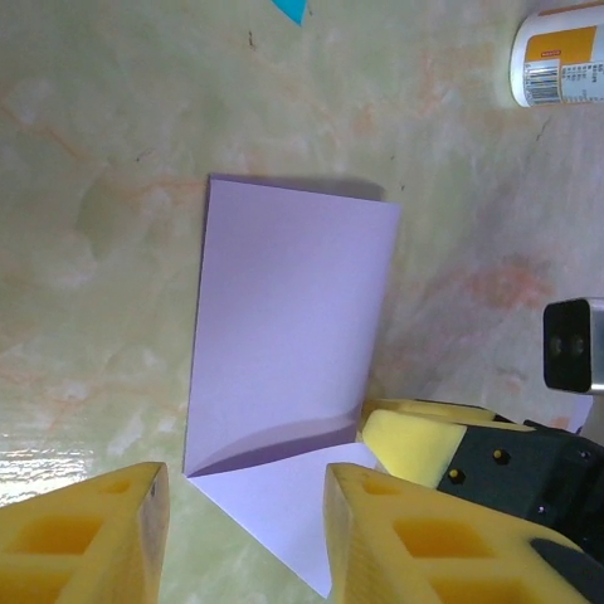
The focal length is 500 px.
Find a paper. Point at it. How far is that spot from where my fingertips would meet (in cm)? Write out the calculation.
Where the fingertips would meet: pixel (246, 456), depth ≈ 9.5 cm
Paper: pixel (295, 263), depth ≈ 18.4 cm
Ahead = object depth − fingertip depth = 18.4 − 9.5 = 8.9 cm
Right of the fingertips ≈ 1.9 cm
Down from the fingertips ≈ -4.4 cm
Distance = √(ahead² + right² + down²) = √(8.9² + 1.9² + (-4.4)²) = 10.1 cm
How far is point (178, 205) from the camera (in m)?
0.14
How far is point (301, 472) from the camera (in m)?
0.22
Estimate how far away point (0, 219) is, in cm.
11.1
